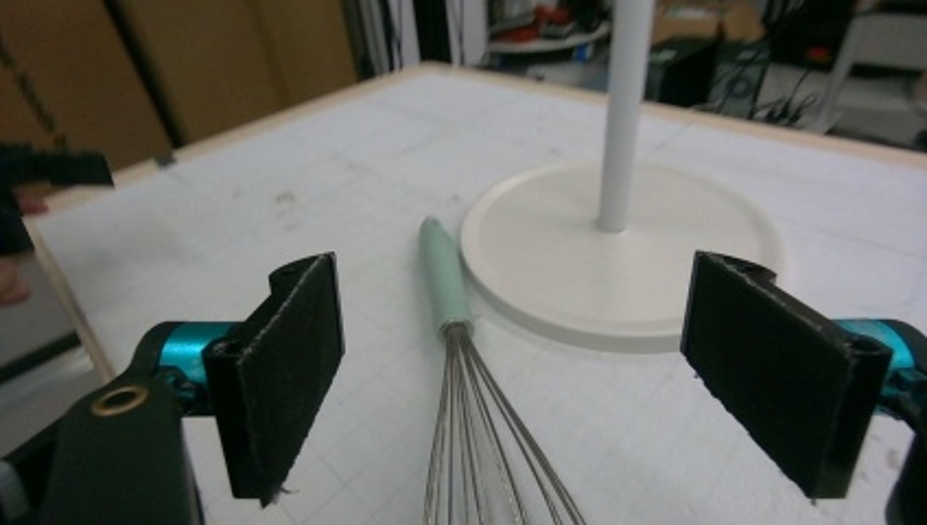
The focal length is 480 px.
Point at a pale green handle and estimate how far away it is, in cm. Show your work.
Location: (442, 270)
Opposite edges: (427, 279), (461, 272)
Size in pixels = sqrt((461 - 427)**2 + (279 - 272)**2) = 35 px
Real size ~ 2.1 cm
Distance = focal length * real size / size in pixels = 480 * 2.1 / 35 = 28.8 cm
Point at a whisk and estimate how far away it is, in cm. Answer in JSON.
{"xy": [493, 480], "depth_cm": 20.3}
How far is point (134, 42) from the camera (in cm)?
162.1
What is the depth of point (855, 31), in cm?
152.6
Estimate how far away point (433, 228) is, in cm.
32.4
